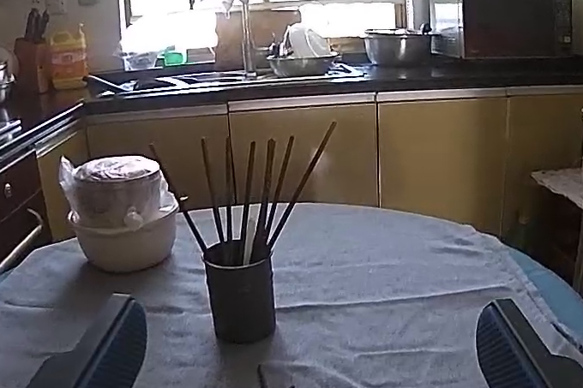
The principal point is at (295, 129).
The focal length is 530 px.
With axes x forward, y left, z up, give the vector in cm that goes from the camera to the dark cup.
(56.6, 7.6, -14.6)
